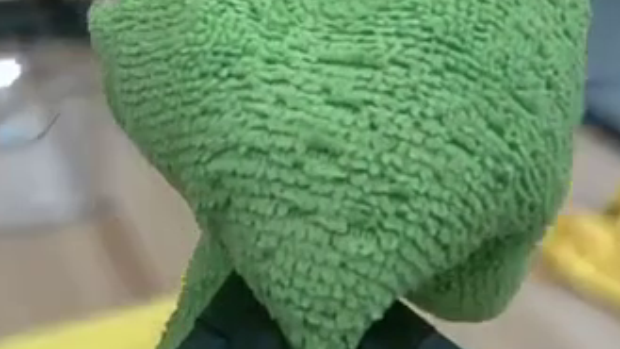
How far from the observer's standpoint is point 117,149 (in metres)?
0.469

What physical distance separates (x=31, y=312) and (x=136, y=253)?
0.250 ft

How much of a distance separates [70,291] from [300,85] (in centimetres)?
30.4

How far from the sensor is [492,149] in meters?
0.088

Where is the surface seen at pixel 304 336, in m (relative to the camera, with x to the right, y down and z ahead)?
(-0.001, 0.021, 0.079)

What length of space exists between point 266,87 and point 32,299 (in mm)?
301

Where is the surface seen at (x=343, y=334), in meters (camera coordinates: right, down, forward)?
(0.004, 0.019, 0.076)

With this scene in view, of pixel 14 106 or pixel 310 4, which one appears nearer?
pixel 310 4

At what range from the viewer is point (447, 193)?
0.281ft

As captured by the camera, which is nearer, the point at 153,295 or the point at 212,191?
the point at 212,191

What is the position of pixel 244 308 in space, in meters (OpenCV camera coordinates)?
(-0.009, 0.017, 0.079)

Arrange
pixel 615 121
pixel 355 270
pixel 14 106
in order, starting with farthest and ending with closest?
pixel 615 121 > pixel 14 106 > pixel 355 270

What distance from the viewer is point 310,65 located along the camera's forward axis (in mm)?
89

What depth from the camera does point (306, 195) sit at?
83 millimetres

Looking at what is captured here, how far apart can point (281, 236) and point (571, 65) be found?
0.052 meters

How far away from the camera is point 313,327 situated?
7.9 centimetres

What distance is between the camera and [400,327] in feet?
0.251

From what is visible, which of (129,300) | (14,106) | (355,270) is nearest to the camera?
(355,270)

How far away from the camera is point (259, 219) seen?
8.4cm

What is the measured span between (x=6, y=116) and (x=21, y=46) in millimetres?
124

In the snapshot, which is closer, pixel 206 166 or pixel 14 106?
pixel 206 166

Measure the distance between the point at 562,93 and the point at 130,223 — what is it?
351 millimetres

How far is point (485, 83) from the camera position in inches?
3.52
